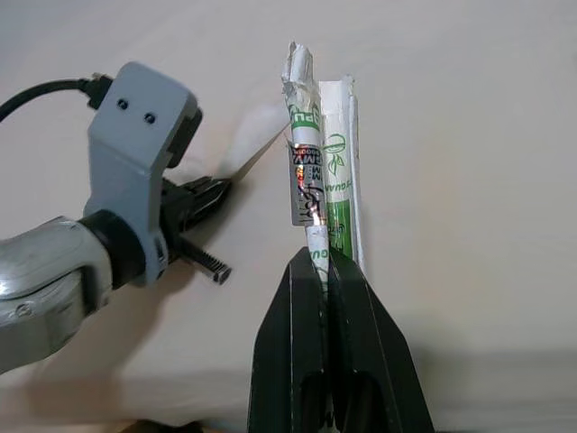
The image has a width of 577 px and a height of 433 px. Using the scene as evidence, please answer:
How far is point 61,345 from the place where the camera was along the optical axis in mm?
185

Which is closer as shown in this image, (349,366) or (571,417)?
(349,366)

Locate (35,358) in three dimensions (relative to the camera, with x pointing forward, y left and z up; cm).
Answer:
(17.6, 12.3, -7.3)

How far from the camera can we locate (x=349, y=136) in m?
0.120

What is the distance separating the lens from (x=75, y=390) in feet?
0.863

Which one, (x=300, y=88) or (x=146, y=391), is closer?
(x=300, y=88)

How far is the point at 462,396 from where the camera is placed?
0.181 metres

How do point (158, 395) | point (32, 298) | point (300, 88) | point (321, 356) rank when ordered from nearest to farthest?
1. point (321, 356)
2. point (300, 88)
3. point (32, 298)
4. point (158, 395)

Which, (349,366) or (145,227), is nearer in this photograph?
(349,366)

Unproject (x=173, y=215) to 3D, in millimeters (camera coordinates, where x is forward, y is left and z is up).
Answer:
(236, 75, -3)

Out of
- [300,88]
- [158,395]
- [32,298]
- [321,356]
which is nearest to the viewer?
[321,356]

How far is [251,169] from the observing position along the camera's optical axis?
0.308 m

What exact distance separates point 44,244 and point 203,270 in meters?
0.103

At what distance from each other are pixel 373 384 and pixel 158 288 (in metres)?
0.241

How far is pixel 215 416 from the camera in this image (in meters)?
0.230

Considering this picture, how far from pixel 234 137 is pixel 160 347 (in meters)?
0.189

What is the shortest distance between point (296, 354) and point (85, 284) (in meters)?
0.169

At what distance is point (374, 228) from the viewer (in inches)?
9.17

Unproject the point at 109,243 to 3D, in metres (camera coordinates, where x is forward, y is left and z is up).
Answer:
(0.206, 0.102, -0.019)

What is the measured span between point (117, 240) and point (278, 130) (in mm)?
170

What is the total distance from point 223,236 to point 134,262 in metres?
0.074

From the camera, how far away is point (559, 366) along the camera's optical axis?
0.548ft

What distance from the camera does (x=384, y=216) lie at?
0.771 feet
